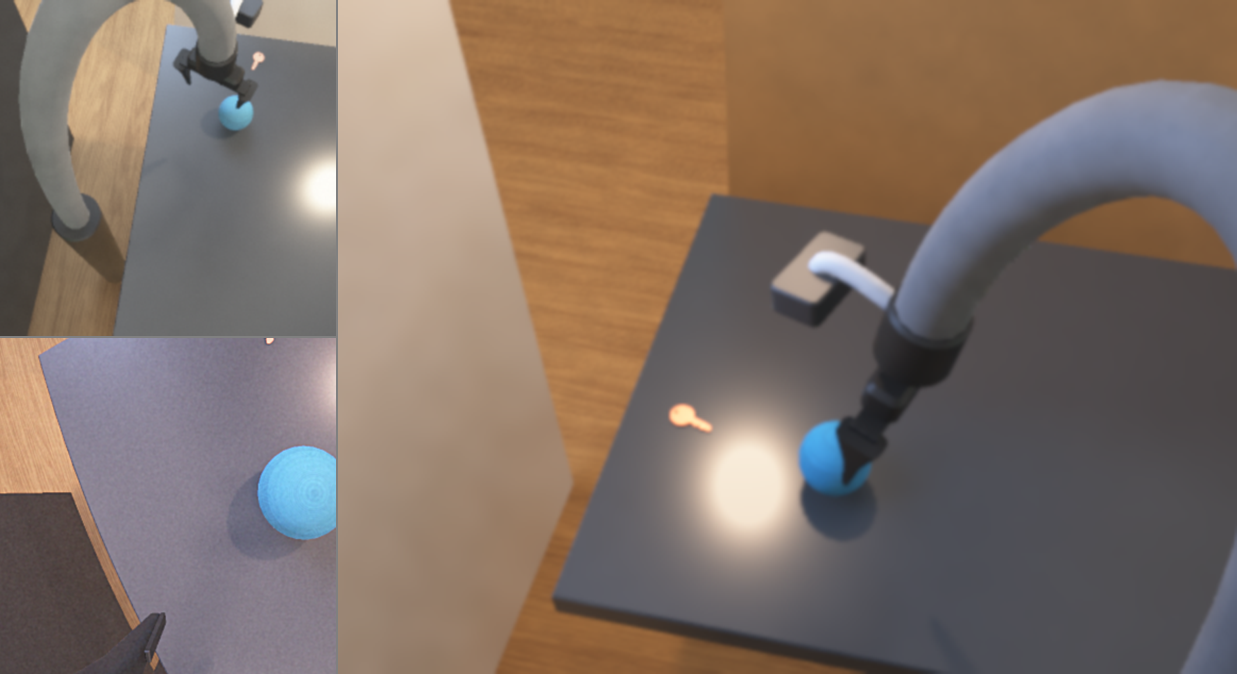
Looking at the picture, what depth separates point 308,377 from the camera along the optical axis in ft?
0.87

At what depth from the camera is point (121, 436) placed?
29.6 centimetres

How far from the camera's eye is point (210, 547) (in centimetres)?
28.6

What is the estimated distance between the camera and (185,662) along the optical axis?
0.964 ft

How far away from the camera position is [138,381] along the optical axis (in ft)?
0.96

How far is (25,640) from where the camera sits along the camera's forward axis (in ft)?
2.03

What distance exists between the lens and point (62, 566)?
87.8 centimetres

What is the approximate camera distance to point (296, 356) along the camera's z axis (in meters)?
0.27

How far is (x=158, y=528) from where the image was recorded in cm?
29.3
